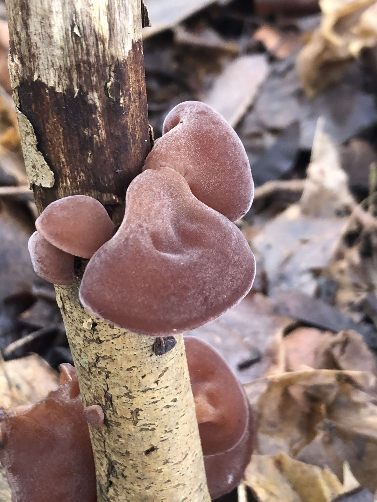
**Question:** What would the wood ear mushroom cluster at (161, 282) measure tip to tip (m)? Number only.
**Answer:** 0.098

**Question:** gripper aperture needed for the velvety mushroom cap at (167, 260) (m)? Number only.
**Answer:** 0.037

